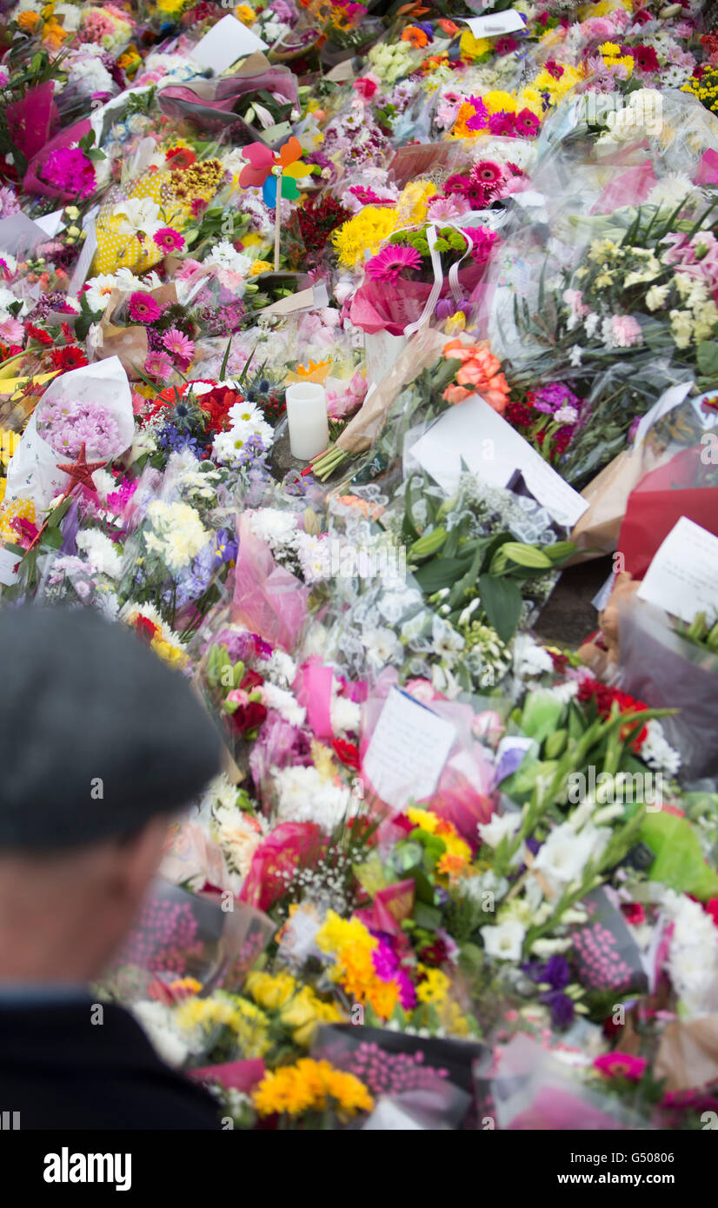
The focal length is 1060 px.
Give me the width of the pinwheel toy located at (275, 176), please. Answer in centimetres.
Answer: 12.4 cm
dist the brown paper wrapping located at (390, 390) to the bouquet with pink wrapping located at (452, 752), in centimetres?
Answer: 62.0 cm
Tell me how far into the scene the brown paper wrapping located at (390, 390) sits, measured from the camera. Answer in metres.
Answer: 1.583 m
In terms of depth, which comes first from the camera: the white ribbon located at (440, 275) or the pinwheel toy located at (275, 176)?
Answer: The white ribbon
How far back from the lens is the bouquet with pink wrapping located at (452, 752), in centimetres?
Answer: 120.3 cm
